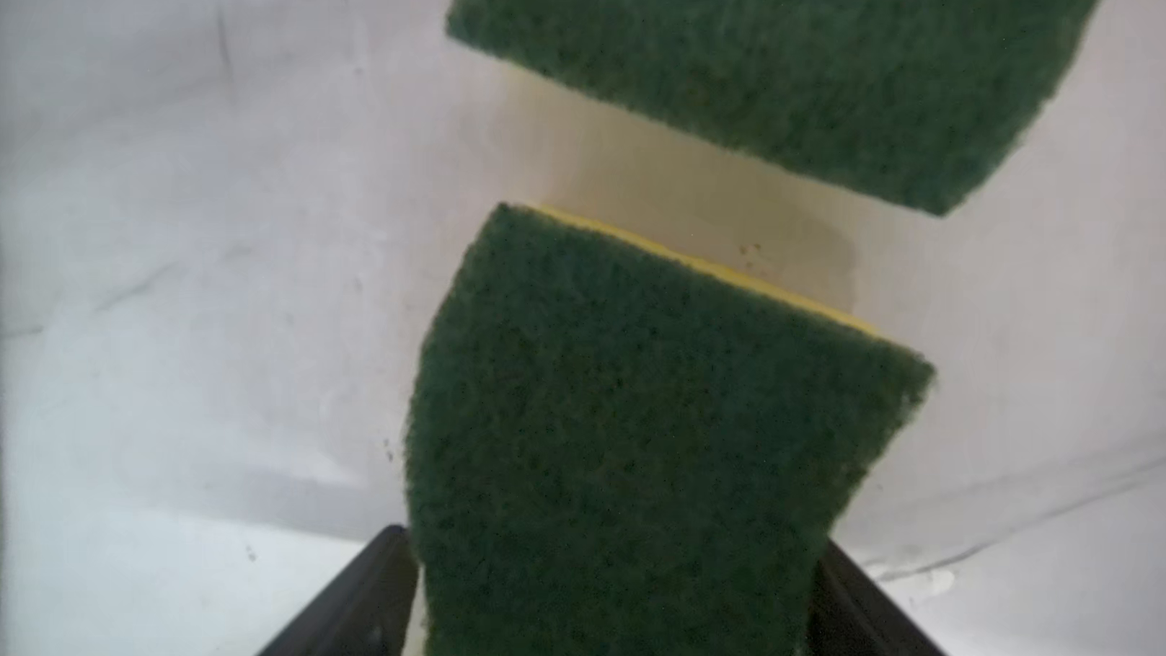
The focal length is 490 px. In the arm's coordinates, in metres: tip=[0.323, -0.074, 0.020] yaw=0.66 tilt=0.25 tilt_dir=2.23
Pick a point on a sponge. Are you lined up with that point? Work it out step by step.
Sponge: pixel (637, 414)
Going straight down, the gripper lands at: (606, 553)
Gap right in the image ~ 0.004 m
Gap up in the image ~ 0.038 m
Image right, in the arm's axes = (cos(yaw), sin(yaw)) = (cos(0.66), sin(0.66)) = (0.790, 0.613)
Image up, in the arm's axes = (-sin(yaw), cos(yaw)) = (-0.613, 0.790)
Move = gap right * image right + gap up * image up = 0.004 * (0.790, 0.613) + 0.038 * (-0.613, 0.790) = (-0.020, 0.032) m
Goal = tip + move = (0.323, -0.074) + (-0.020, 0.032) = (0.303, -0.042) m
Distance to move = sqrt((-0.020)**2 + 0.032**2) = 0.038 m
Lined up (within 0.02 m)? 0.038 >= 0.02, so no
